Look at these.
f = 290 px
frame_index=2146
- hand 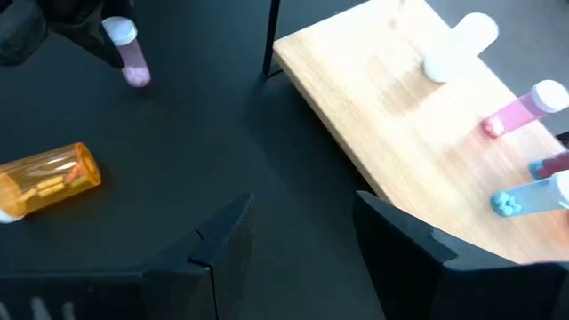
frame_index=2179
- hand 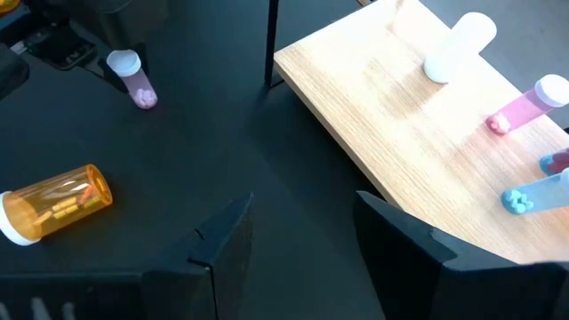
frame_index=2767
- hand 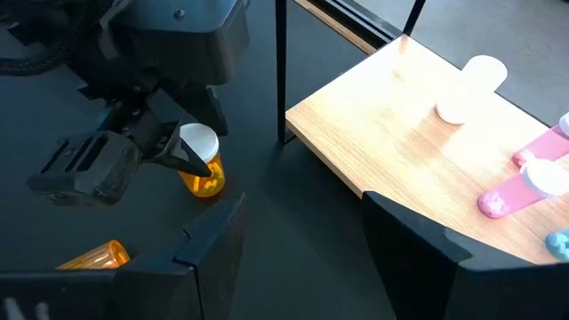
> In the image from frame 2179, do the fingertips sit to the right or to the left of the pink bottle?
Left.
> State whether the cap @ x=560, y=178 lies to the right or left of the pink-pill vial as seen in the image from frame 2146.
Right.
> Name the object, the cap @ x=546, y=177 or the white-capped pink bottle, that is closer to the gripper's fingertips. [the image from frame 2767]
The cap.
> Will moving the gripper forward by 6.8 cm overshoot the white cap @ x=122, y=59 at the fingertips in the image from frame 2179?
No.
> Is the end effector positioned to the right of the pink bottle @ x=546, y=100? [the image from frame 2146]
No.
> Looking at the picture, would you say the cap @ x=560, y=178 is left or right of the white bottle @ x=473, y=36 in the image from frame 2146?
Right.
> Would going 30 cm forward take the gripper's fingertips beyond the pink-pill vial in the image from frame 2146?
Yes.
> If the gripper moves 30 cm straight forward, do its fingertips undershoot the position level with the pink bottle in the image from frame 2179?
No.
